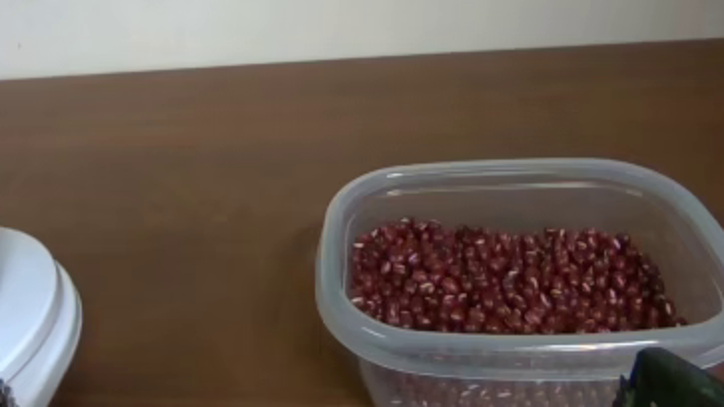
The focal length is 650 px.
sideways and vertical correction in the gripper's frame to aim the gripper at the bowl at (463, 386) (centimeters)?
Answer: It's 5.3 cm right and 11.1 cm down in the gripper's frame.
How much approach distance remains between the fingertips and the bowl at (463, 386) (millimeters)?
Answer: 108 mm along the approach axis.
